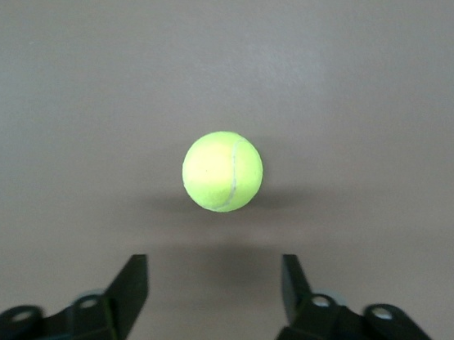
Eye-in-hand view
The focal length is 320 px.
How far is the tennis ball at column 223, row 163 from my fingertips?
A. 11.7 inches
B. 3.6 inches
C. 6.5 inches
B
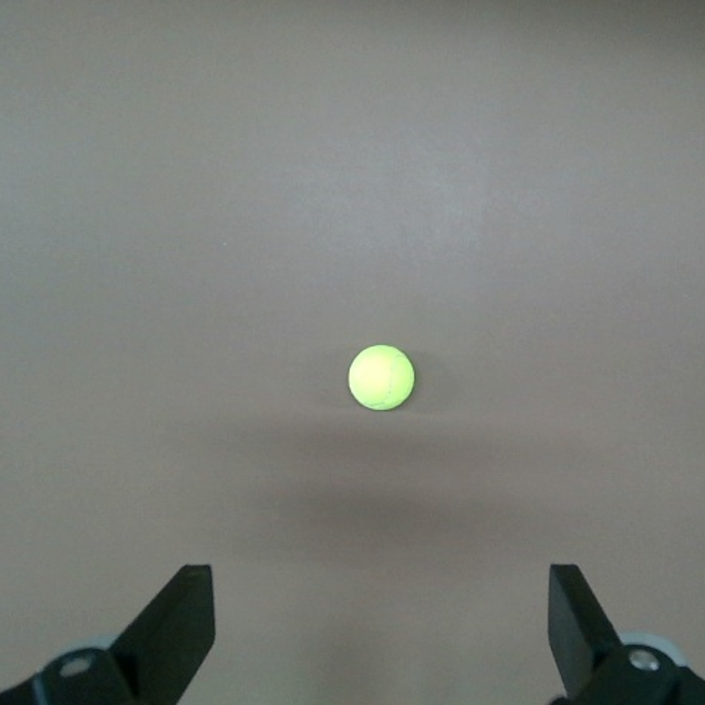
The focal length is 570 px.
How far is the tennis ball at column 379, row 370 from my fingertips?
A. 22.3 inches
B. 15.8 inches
B
